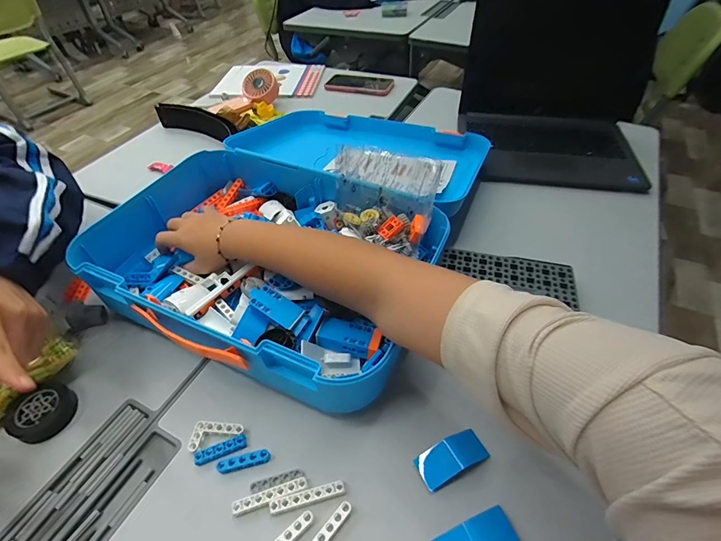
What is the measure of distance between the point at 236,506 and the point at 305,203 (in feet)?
1.27

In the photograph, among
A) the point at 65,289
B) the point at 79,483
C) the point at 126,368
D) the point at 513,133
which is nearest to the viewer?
the point at 79,483

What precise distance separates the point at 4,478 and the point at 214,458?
0.20 meters

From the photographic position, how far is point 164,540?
334 mm

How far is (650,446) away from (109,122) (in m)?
2.54

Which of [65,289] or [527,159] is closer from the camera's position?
[65,289]

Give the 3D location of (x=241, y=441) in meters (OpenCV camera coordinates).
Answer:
(-0.120, 0.172, 0.382)

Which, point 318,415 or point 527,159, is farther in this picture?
point 527,159

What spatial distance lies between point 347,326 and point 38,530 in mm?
335

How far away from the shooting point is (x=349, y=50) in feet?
4.27

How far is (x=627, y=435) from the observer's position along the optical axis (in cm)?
19.7

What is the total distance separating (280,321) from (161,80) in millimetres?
2471

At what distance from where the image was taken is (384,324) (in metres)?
0.34

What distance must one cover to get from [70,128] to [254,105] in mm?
1781

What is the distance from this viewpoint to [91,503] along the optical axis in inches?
13.92

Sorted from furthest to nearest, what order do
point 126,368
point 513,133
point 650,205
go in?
1. point 513,133
2. point 650,205
3. point 126,368

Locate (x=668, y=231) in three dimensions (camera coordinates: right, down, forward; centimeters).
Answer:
(114.4, -14.4, 141.8)

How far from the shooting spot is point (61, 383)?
41.9 centimetres

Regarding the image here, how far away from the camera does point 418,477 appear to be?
36.4 centimetres

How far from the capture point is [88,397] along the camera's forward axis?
1.380 feet

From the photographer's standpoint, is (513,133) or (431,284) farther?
(513,133)

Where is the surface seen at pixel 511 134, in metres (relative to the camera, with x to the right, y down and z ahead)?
(0.315, -0.283, 0.796)

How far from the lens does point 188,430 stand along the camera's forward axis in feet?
1.29
